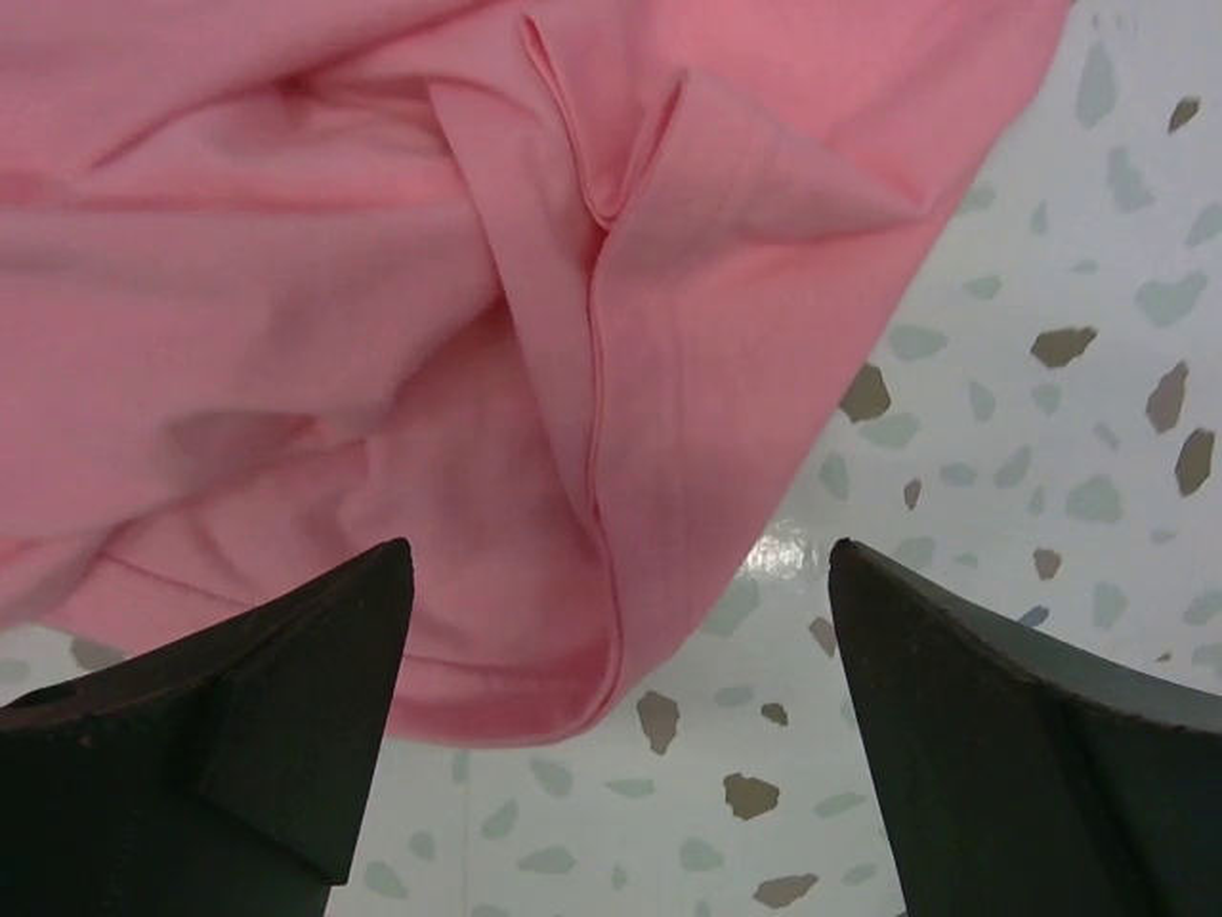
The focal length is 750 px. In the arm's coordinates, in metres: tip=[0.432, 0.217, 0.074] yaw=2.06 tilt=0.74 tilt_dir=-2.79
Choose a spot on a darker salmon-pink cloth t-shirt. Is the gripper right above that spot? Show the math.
Darker salmon-pink cloth t-shirt: at (516, 285)
Going straight down, the gripper lands at: (598, 513)
Offset right in the image ≈ -0.020 m
Offset up in the image ≈ 0.057 m
Image right, in the arm's axes = (cos(yaw), sin(yaw)) = (cos(2.06), sin(2.06)) = (-0.470, 0.883)
Image up, in the arm's axes = (-sin(yaw), cos(yaw)) = (-0.883, -0.470)
Move = offset right · image right + offset up · image up = -0.020 · (-0.470, 0.883) + 0.057 · (-0.883, -0.470) = (-0.041, -0.044) m
New position = tip + move = (0.432, 0.217) + (-0.041, -0.044) = (0.391, 0.173) m
Length of the move = √((-0.041)² + (-0.044)²) = 0.060 m
Lined up (within 0.02 m)? 0.060 ≥ 0.02, so no
